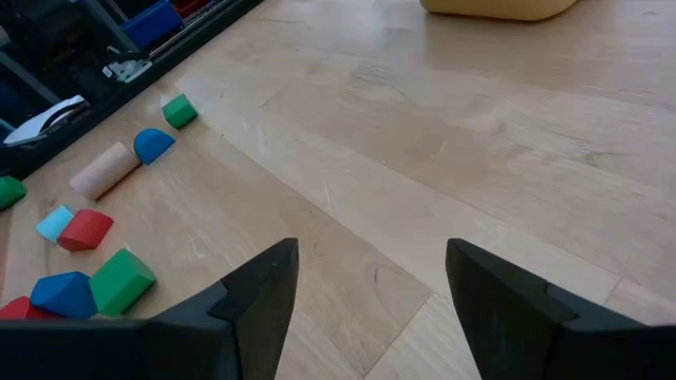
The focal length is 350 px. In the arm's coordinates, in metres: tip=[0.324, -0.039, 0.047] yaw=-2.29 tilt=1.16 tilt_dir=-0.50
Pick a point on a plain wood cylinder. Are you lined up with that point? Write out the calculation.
Plain wood cylinder: pixel (116, 163)
Going straight down, the gripper lands at: (425, 316)
Offset right in the image ≈ -0.272 m
Offset up in the image ≈ 0.192 m
Image right, in the arm's axes = (cos(yaw), sin(yaw)) = (cos(-2.29), sin(-2.29)) = (-0.659, -0.752)
Image up, in the arm's axes = (-sin(yaw), cos(yaw)) = (0.752, -0.659)
Move = offset right * image right + offset up * image up = -0.272 * (-0.659, -0.752) + 0.192 * (0.752, -0.659) = (0.324, 0.078) m
New position = tip + move = (0.324, -0.039) + (0.324, 0.078) = (0.648, 0.039) m
Length of the move = sqrt(0.324^2 + 0.078^2) = 0.333 m
Lined up (within 0.02 m)? 0.333 >= 0.02, so no
